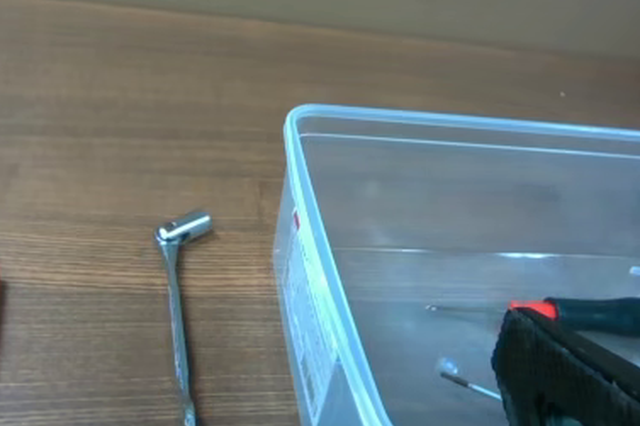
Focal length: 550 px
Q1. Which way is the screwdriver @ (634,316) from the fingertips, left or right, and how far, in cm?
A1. Right: 22.5 cm

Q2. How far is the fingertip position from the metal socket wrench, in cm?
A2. About 23.3 cm

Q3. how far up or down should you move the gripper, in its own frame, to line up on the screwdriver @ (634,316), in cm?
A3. Down: 15.5 cm

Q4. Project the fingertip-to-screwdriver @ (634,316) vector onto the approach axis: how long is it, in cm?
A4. About 16.5 cm

